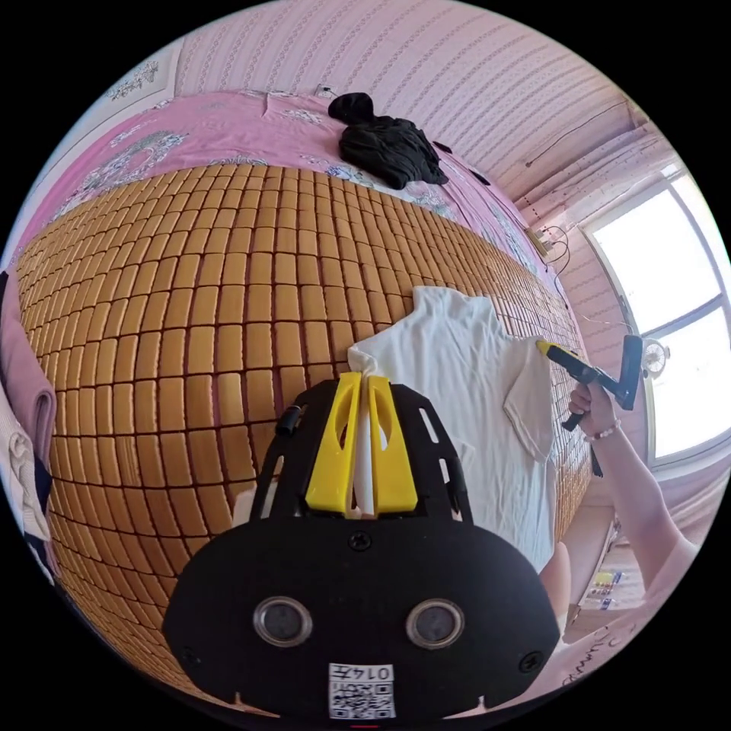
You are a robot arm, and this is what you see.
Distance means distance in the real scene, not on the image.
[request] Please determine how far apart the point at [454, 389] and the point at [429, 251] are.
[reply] 22.0 centimetres
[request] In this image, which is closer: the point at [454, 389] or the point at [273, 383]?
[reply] the point at [273, 383]
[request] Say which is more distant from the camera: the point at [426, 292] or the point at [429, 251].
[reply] the point at [429, 251]
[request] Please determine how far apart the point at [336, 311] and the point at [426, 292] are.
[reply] 12.3 centimetres
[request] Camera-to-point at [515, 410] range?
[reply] 28.1 centimetres
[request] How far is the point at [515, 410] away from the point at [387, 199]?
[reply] 40.6 centimetres
